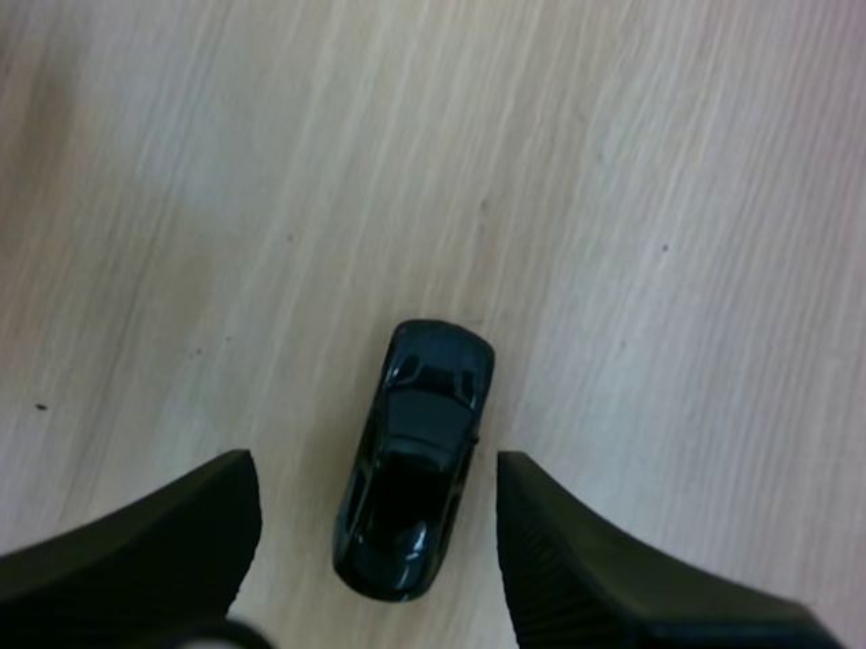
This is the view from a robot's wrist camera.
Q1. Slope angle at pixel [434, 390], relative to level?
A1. 14°

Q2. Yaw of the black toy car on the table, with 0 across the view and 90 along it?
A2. 74°

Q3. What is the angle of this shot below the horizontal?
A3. 87°

